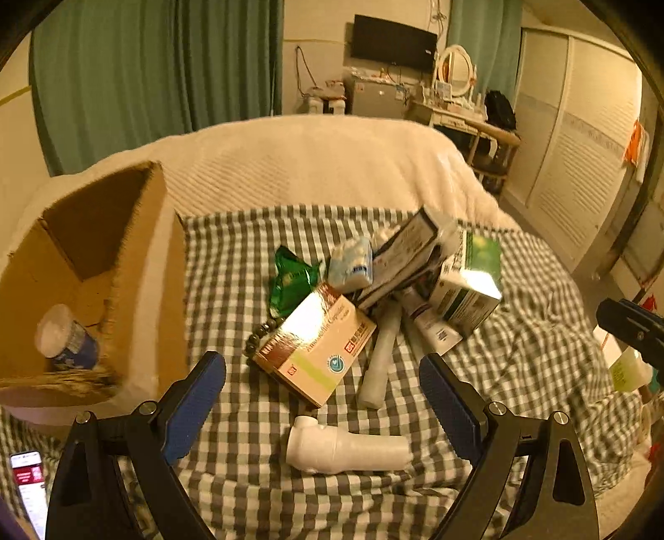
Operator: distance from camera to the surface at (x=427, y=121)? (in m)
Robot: approximately 1.66 meters
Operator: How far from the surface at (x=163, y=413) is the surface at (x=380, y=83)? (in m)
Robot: approximately 2.02 meters
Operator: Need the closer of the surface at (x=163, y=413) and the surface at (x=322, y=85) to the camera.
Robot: the surface at (x=163, y=413)
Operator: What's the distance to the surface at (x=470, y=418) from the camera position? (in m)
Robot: approximately 0.06 meters
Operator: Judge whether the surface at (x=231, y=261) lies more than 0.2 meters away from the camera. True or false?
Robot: true
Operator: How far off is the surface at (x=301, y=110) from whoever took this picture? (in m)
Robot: approximately 1.83 meters
